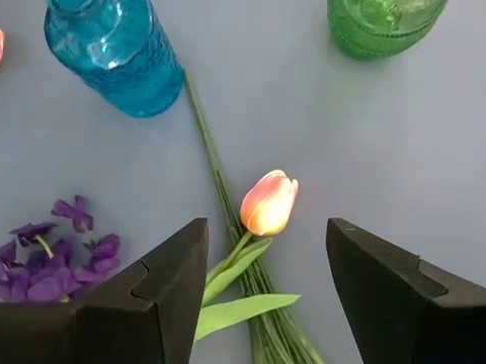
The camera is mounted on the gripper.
Input: Suppose each object is pasted where the other one was. Is the blue vase at (107, 40) now to the right or left of the green vase at (380, 26)?
Output: Right.
Input: If the green vase at (380, 26) is tapped gently on its left side as the camera sees it, so it shifts a bit, are the blue vase at (107, 40) and the green vase at (380, 26) closer together or further apart afterwards?
Output: Further apart.
